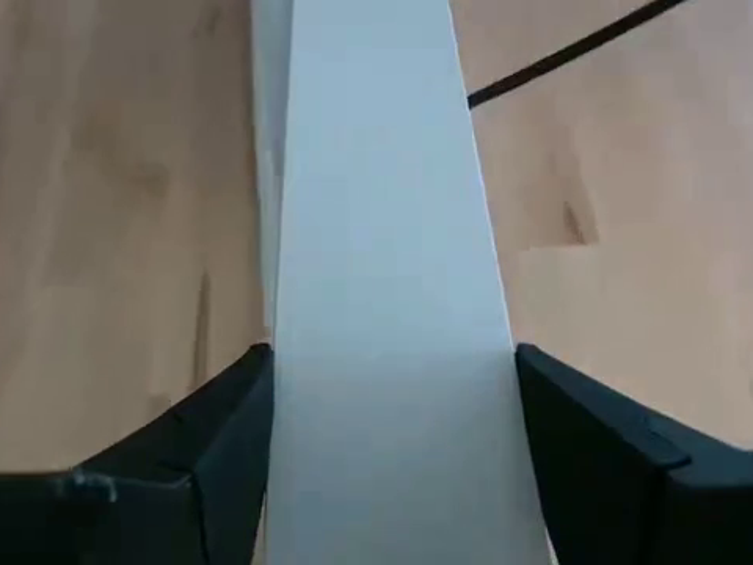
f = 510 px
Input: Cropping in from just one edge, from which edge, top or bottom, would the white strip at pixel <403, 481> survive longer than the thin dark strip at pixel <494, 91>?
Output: Top
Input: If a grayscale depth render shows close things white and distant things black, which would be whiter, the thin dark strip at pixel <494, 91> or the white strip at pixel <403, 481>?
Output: The white strip
